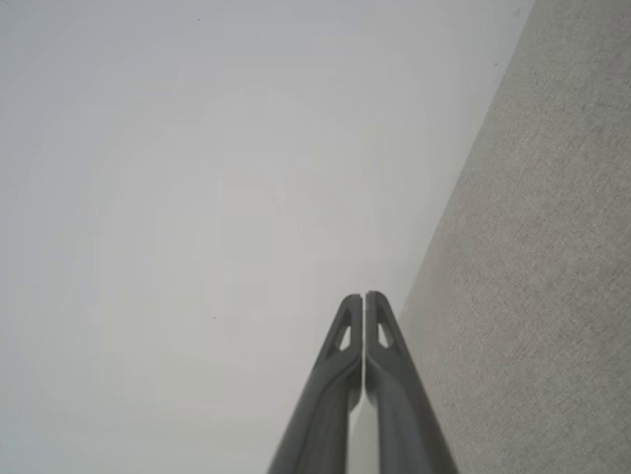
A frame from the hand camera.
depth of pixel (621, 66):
6.9 inches
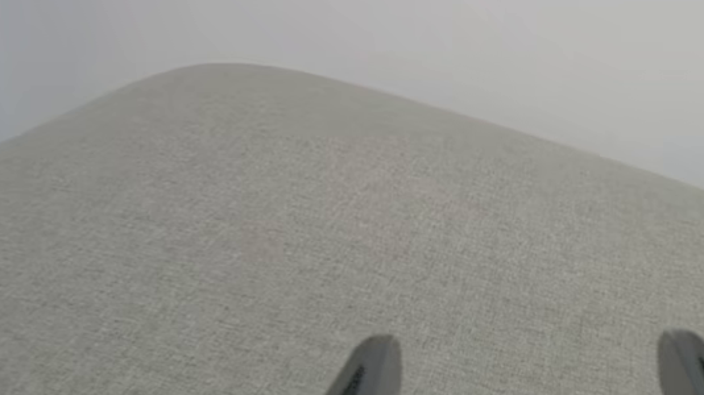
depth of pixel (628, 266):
12.6 inches
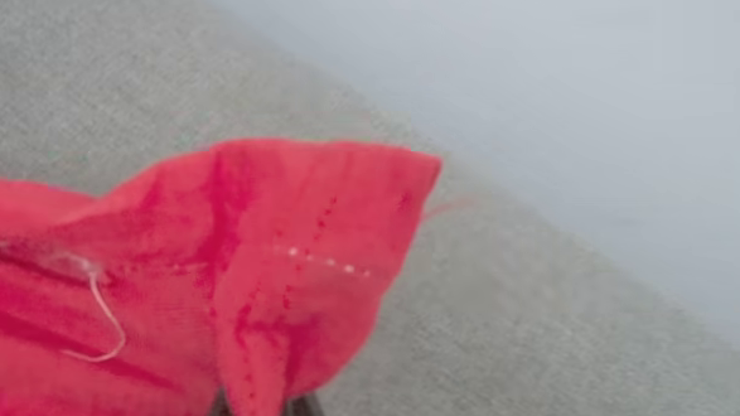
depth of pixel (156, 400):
8.1 inches
